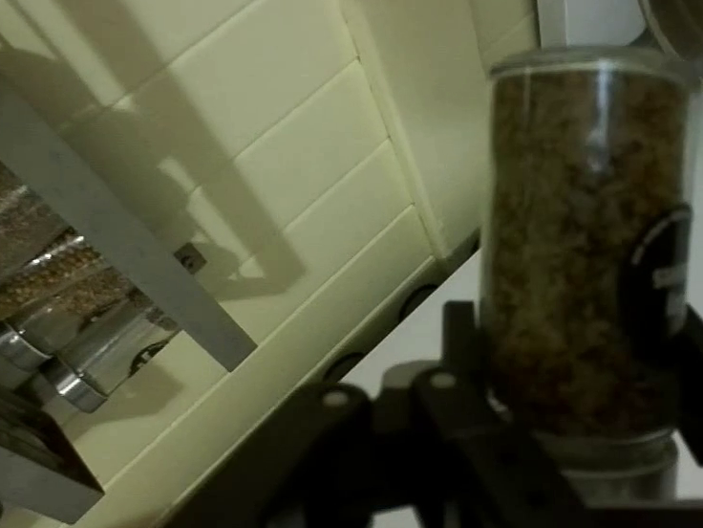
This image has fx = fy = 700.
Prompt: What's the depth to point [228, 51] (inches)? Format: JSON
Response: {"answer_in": 17.8}

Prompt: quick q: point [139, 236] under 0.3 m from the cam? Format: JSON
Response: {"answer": false}

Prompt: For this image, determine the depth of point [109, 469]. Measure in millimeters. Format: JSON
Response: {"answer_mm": 578}

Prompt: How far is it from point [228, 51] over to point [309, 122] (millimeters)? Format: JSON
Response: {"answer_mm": 89}

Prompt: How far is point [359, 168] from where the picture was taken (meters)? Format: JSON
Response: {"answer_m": 0.577}

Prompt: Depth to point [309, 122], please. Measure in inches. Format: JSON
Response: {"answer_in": 20.5}

